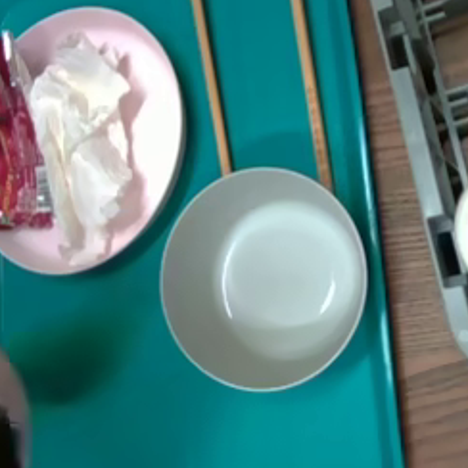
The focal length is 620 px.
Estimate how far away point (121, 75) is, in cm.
43.1
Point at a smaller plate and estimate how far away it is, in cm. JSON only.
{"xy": [148, 79], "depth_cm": 42.1}
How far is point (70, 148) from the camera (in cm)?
42.5
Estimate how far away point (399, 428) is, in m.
0.339
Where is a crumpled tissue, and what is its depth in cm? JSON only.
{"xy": [83, 131], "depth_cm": 42.9}
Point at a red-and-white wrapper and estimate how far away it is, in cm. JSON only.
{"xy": [0, 140], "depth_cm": 43.9}
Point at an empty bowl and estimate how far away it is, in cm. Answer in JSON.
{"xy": [261, 279], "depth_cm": 37.9}
